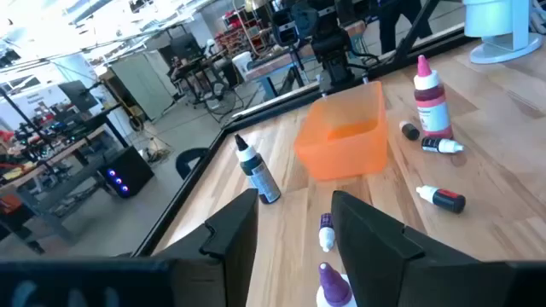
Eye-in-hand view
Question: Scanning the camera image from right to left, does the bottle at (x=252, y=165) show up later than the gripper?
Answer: yes

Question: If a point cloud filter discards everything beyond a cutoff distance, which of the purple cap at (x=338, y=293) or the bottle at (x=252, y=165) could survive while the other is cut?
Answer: the purple cap

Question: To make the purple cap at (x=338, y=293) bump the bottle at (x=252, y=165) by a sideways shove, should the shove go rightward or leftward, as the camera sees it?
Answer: leftward

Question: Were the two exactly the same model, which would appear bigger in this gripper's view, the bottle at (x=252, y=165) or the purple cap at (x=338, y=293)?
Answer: the purple cap

